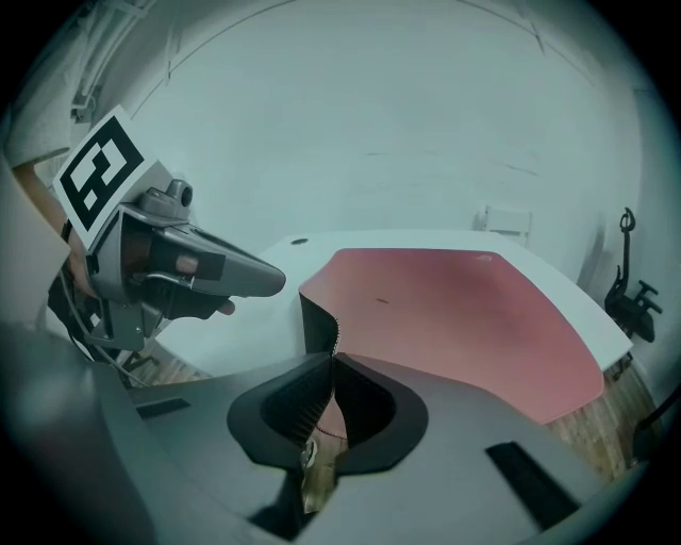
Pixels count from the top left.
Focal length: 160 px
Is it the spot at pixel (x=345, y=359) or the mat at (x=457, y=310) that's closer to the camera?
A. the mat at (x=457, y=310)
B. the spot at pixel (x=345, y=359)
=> B
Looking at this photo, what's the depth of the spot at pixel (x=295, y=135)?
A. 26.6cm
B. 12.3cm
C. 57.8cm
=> C
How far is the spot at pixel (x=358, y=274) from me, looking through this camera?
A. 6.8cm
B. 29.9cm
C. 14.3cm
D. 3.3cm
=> B
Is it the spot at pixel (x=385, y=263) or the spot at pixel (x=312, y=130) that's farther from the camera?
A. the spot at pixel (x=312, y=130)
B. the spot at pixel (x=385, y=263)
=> A
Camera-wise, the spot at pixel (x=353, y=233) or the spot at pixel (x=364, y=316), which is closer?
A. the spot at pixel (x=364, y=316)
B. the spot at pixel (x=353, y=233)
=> A
